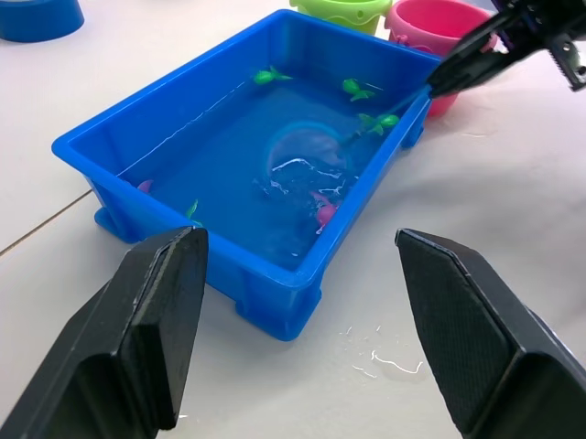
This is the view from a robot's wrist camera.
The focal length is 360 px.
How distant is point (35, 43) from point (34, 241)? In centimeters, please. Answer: ~37.7cm
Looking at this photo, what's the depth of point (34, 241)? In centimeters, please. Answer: ~27.6cm
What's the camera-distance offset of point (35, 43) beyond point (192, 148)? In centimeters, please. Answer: ~16.7cm
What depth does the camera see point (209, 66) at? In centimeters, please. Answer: ~31.8cm
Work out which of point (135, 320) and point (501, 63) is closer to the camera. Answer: Point (135, 320)
